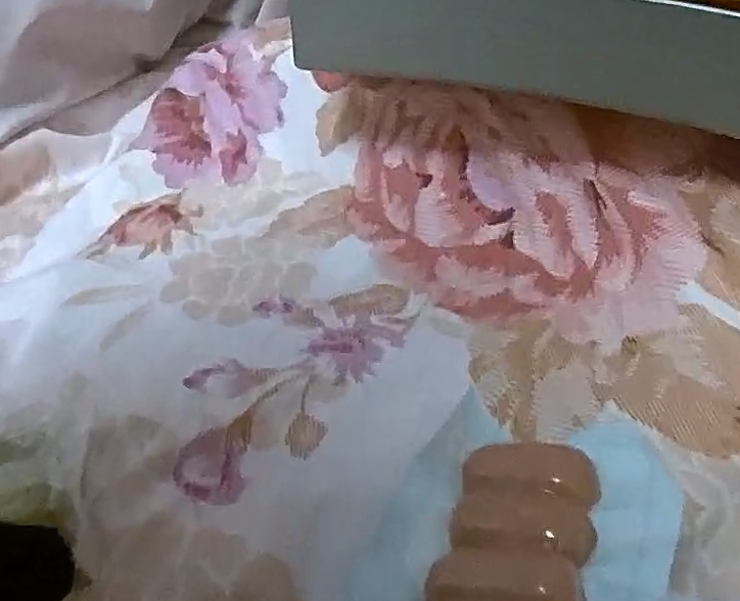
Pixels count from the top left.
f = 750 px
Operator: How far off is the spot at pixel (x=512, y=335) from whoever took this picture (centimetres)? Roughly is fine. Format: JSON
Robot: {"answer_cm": 22}
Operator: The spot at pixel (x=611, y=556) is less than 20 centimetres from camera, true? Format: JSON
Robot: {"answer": true}
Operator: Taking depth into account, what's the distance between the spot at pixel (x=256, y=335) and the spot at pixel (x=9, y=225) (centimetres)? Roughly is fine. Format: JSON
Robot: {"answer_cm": 19}
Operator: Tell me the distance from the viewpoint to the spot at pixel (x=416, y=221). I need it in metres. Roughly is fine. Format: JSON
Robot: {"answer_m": 0.28}
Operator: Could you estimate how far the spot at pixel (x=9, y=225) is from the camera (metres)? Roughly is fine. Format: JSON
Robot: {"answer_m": 0.35}
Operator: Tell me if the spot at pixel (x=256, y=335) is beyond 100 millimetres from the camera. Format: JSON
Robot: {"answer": true}
